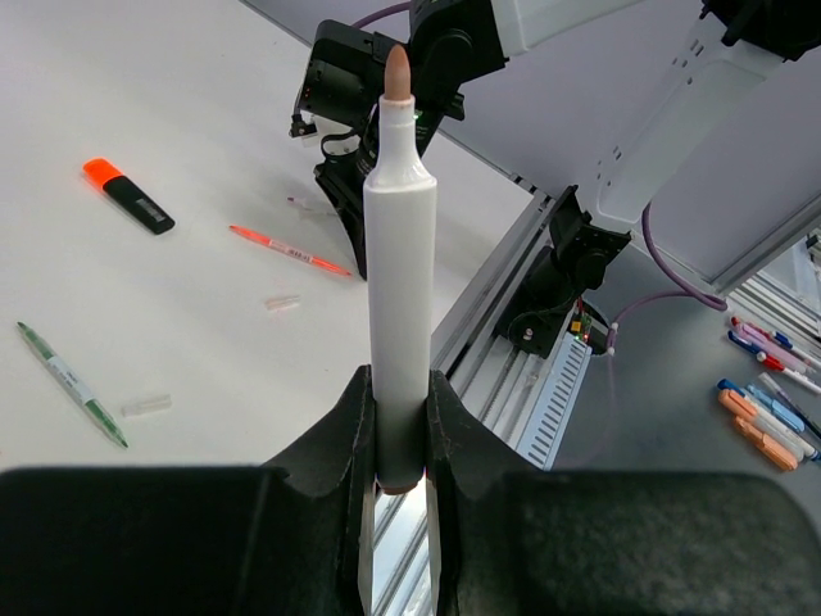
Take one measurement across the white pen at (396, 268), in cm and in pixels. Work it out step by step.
Actual size ≈ 1.3 cm
Edges: (367, 268), (432, 268)
Size in pixels = 432 − 367 = 65 px
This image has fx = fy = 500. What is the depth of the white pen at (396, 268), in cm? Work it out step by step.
Distance from the camera = focal length × actual size / size in pixels = 500 × 1.3 / 65 = 10.0 cm
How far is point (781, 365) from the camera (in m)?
0.744
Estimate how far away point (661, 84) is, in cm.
43.7
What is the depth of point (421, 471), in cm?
12.3
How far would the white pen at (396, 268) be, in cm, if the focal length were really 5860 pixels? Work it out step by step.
Distance from the camera = focal length × actual size / size in pixels = 5860 × 1.3 / 65 = 117.2 cm
